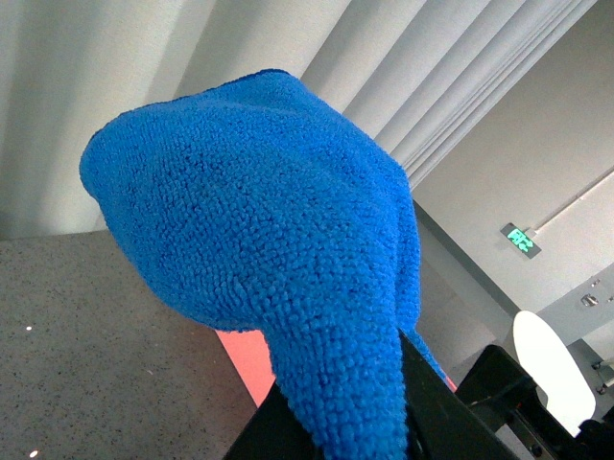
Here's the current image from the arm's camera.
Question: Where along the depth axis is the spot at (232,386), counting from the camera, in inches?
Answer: Approximately 18.1 in.

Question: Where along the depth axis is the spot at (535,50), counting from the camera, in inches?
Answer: Approximately 32.6 in.

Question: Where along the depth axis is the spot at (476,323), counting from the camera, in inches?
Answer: Approximately 38.2 in.

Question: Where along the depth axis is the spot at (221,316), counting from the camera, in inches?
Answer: Approximately 3.2 in.

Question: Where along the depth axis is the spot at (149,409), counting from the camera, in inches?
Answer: Approximately 15.3 in.

